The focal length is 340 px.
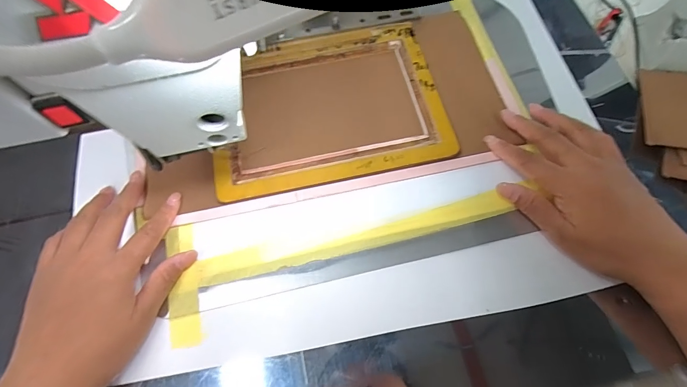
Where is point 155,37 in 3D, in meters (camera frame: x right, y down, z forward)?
(-0.063, -0.052, 0.114)

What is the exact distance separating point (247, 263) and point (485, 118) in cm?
26.8

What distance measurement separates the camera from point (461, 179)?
349 millimetres

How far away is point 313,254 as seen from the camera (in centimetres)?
28.7

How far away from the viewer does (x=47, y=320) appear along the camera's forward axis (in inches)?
9.03

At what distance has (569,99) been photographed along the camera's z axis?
1.147 feet

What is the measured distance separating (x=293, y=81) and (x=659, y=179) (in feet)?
1.203

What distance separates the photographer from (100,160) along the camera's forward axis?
13.82 inches

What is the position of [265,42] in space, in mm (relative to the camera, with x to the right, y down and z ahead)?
(-83, -161, 363)

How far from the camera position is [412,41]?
372mm

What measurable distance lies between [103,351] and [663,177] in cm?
48.2

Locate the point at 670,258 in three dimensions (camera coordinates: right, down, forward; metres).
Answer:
(0.232, 0.046, 0.241)

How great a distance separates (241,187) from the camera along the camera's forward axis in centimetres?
31.3

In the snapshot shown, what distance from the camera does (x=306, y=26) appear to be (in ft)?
1.202

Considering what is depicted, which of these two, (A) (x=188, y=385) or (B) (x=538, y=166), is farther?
(B) (x=538, y=166)

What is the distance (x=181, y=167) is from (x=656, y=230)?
40.7cm

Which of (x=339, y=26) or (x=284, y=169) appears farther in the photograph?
(x=339, y=26)

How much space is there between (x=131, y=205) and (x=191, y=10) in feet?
0.758

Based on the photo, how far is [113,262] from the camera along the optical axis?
9.74 inches

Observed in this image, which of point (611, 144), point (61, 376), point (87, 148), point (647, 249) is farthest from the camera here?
point (87, 148)

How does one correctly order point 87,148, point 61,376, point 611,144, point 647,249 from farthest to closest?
1. point 87,148
2. point 611,144
3. point 647,249
4. point 61,376

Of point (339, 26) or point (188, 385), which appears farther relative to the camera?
point (339, 26)

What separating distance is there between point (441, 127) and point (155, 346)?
0.313 metres
